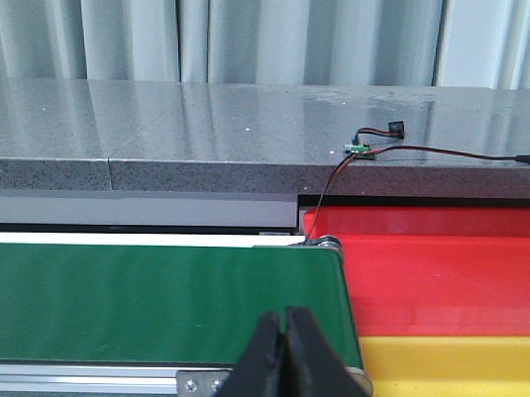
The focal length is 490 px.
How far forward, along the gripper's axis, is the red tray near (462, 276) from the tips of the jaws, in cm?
36.5 centimetres.
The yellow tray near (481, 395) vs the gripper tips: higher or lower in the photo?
Lower.
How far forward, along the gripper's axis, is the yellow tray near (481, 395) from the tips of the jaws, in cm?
19.2 centimetres.
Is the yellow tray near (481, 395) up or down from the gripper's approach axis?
Down.
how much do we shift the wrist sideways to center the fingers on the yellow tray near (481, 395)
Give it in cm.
14.2 centimetres to the right.
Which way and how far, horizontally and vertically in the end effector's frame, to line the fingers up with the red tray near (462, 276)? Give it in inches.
7.3 inches to the right; 6.7 inches down.
